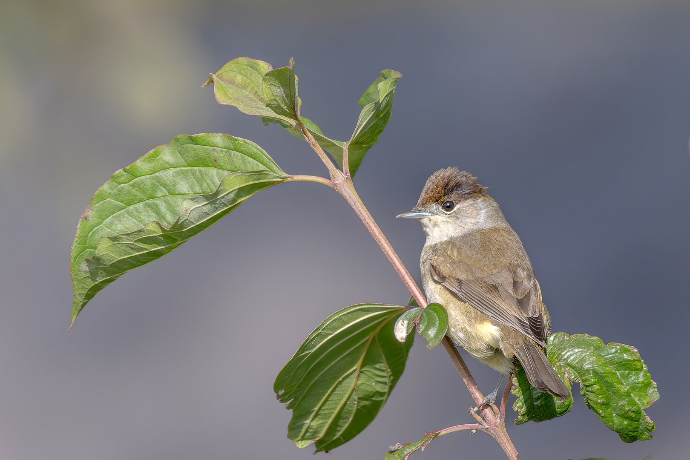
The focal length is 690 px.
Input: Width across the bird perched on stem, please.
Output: 5.1 centimeters
